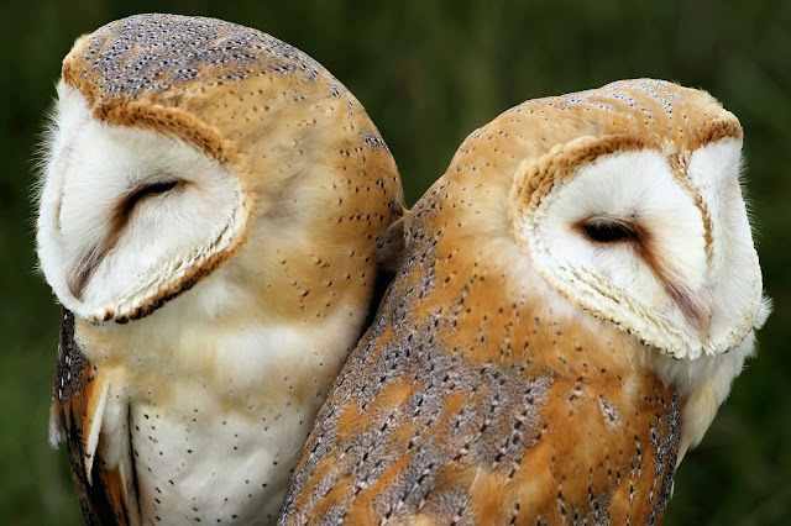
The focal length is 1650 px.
[request] Find the depth of the barn owl @ (x=548, y=324). Report lengths in centimetres. Answer in JSON.
[reply] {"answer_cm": 54.5}
[request] Looking at this photo, what's the depth of pixel (x=244, y=332) in centimetres? Answer in JSON.
[reply] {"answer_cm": 58.4}
[request] Find out if pixel (x=414, y=357) is farther than 23 cm from the camera
Answer in JSON.
[reply] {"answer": true}
[request] Report the point-to-point distance between pixel (x=414, y=357) and the barn owl @ (x=548, y=324). Report lengths in centimetres. Answer in JSON.
[reply] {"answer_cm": 4.8}
[request] Checking: how far is pixel (x=90, y=122) from my camera right now in centimetres? Answer in JSON.
[reply] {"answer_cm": 55.0}
[request] Can you estimate how far pixel (x=136, y=357) is from pixel (x=90, y=122) in centimetres? Answer in JSON.
[reply] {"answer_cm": 9.1}
